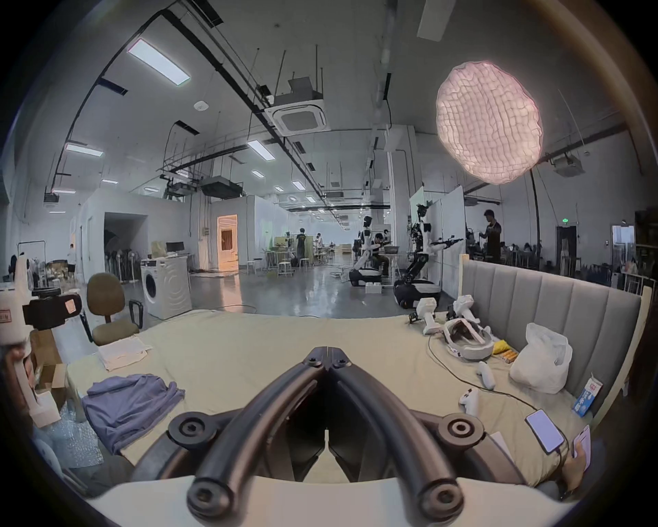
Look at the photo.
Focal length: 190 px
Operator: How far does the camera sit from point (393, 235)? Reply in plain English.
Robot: The z-distance from the camera to point (393, 235) is 19.7 feet.
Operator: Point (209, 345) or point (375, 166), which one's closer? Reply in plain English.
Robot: Of point (375, 166) and point (209, 345), the one in front from the camera's view is point (209, 345).
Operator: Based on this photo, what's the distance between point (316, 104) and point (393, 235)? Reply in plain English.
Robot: The distance of point (316, 104) from point (393, 235) is about 14.8 feet.
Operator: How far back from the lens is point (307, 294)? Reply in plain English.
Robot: The camera sees point (307, 294) at a depth of 12.4 feet.
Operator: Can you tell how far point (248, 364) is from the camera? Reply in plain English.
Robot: The estimated depth of point (248, 364) from the camera is 2.2 feet.
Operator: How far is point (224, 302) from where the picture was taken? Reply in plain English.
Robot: From the look of it, point (224, 302) is 10.4 feet from the camera.
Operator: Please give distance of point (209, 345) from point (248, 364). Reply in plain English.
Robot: As the crow flies, point (209, 345) to point (248, 364) is 0.9 feet.
